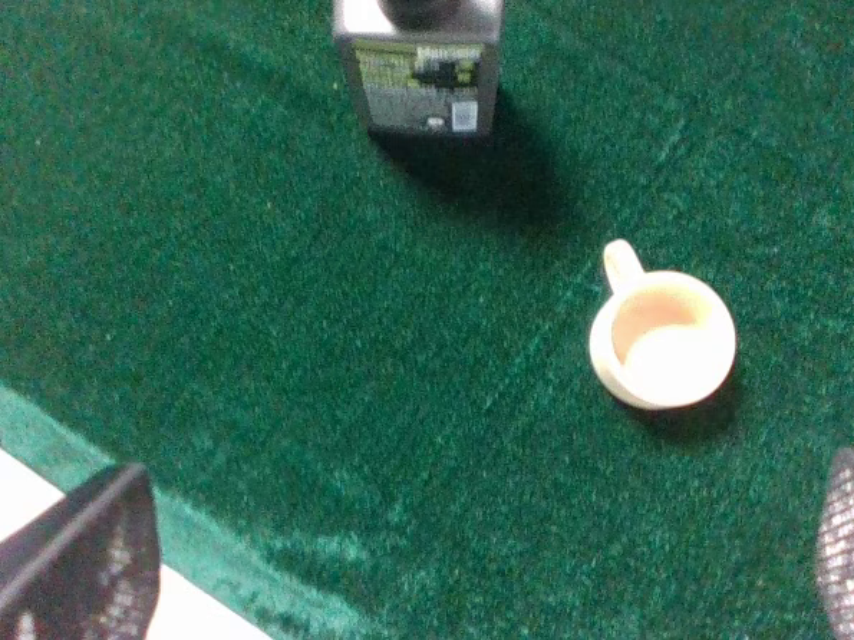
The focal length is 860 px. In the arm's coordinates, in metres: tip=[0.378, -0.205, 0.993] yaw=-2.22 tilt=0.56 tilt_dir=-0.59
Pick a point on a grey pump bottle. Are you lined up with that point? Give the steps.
Grey pump bottle: at (418, 40)
Going straight down, the gripper lands at: (489, 468)
Gap right in the picture ≈ -0.025 m
Gap up in the picture ≈ 0.158 m
Picture right, in the arm's axes = (cos(yaw), sin(yaw)) = (cos(-2.22), sin(-2.22)) = (-0.605, -0.797)
Picture up, in the arm's axes = (-sin(yaw), cos(yaw)) = (0.797, -0.605)
Move = gap right * picture right + gap up * picture up = -0.025 * (-0.605, -0.797) + 0.158 * (0.797, -0.605) = (0.141, -0.076) m
Target = tip + move = (0.378, -0.205) + (0.141, -0.076) = (0.519, -0.281) m
Distance to move = sqrt(0.141^2 + (-0.076)^2) = 0.160 m
Lined up (within 0.02 m)? 0.160 >= 0.02, so no
